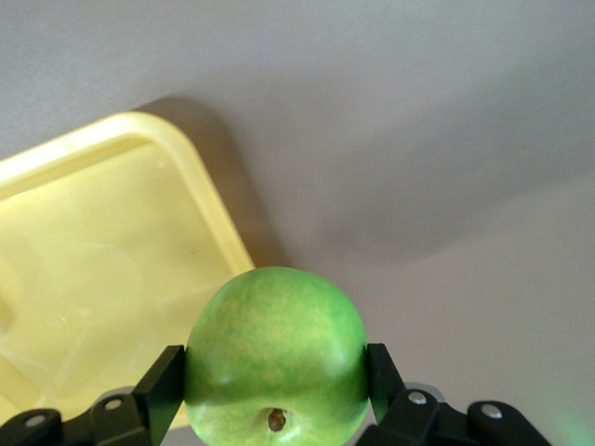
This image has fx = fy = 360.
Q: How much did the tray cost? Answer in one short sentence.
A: The photo doesn't show what the tray cost.
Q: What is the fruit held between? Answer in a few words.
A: The two black gripper fingers
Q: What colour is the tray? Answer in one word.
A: Yellow
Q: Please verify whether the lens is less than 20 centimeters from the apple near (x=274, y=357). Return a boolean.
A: true
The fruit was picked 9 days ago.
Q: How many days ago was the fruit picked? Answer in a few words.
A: 9 days ago
